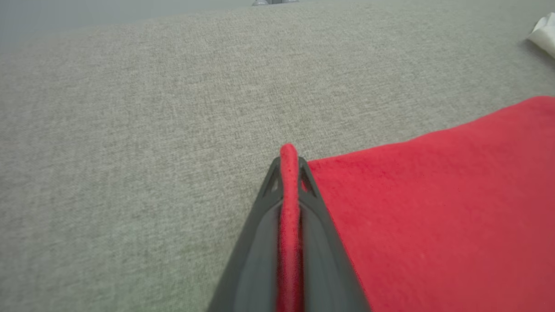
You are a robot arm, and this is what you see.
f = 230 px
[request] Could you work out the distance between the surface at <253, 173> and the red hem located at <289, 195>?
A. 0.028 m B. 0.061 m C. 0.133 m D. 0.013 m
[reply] A
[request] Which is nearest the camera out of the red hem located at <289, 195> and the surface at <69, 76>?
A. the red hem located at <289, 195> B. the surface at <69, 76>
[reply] A
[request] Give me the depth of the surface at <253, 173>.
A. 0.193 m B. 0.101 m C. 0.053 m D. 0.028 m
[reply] B
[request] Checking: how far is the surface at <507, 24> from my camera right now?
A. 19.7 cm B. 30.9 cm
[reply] A
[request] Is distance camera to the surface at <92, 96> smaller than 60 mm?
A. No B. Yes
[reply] A
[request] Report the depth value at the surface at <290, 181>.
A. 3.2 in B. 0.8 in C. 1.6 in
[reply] A
